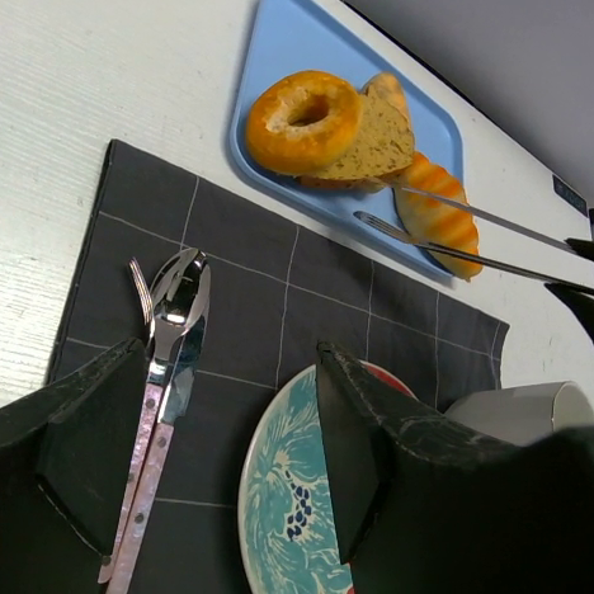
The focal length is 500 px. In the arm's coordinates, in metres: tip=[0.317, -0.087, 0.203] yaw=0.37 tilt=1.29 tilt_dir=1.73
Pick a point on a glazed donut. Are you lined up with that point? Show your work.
Glazed donut: pixel (302, 123)
Spot straight below the gripper: (57, 406)
Gap right in the image ≈ 0.155 m
Gap up in the image ≈ 0.238 m
Image right, in the arm's axes = (cos(yaw), sin(yaw)) = (cos(0.37), sin(0.37)) = (0.932, 0.362)
Image up, in the arm's axes = (-sin(yaw), cos(yaw)) = (-0.362, 0.932)
Move = gap right × image right + gap up × image up = 0.155 × (0.932, 0.362) + 0.238 × (-0.362, 0.932) = (0.058, 0.278) m
Target = tip + move = (0.317, -0.087) + (0.058, 0.278) = (0.375, 0.191) m
Length of the move = √(0.058² + 0.278²) = 0.284 m
Lined up (within 0.02 m)? 0.284 ≥ 0.02, so no
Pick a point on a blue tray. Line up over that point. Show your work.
Blue tray: pixel (295, 38)
Spot straight below the gripper: (57, 406)
Gap right in the image ≈ 0.174 m
Gap up in the image ≈ 0.367 m
Image right, in the arm's axes = (cos(yaw), sin(yaw)) = (cos(0.37), sin(0.37)) = (0.932, 0.362)
Image up, in the arm's axes = (-sin(yaw), cos(yaw)) = (-0.362, 0.932)
Move = gap right × image right + gap up × image up = 0.174 × (0.932, 0.362) + 0.367 × (-0.362, 0.932) = (0.029, 0.405) m
Target = tip + move = (0.317, -0.087) + (0.029, 0.405) = (0.346, 0.318) m
Length of the move = √(0.029² + 0.405²) = 0.406 m
Lined up to begin with (within 0.02 m)? 0.406 ≥ 0.02, so no
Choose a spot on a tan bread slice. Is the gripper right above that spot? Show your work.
Tan bread slice: pixel (381, 150)
Spot straight below the gripper: (57, 406)
Gap right in the image ≈ 0.232 m
Gap up in the image ≈ 0.233 m
Image right, in the arm's axes = (cos(yaw), sin(yaw)) = (cos(0.37), sin(0.37)) = (0.932, 0.362)
Image up, in the arm's axes = (-sin(yaw), cos(yaw)) = (-0.362, 0.932)
Move = gap right × image right + gap up × image up = 0.232 × (0.932, 0.362) + 0.233 × (-0.362, 0.932) = (0.132, 0.301) m
Target = tip + move = (0.317, -0.087) + (0.132, 0.301) = (0.449, 0.214) m
Length of the move = √(0.132² + 0.301²) = 0.329 m
Lined up (within 0.02 m)? 0.329 ≥ 0.02, so no
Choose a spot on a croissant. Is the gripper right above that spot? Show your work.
Croissant: pixel (432, 220)
Spot straight below the gripper: (57, 406)
Gap right in the image ≈ 0.323 m
Gap up in the image ≈ 0.200 m
Image right, in the arm's axes = (cos(yaw), sin(yaw)) = (cos(0.37), sin(0.37)) = (0.932, 0.362)
Image up, in the arm's axes = (-sin(yaw), cos(yaw)) = (-0.362, 0.932)
Move = gap right × image right + gap up × image up = 0.323 × (0.932, 0.362) + 0.200 × (-0.362, 0.932) = (0.229, 0.303) m
Target = tip + move = (0.317, -0.087) + (0.229, 0.303) = (0.546, 0.216) m
Length of the move = √(0.229² + 0.303²) = 0.380 m
Lined up (within 0.02 m)? 0.380 ≥ 0.02, so no
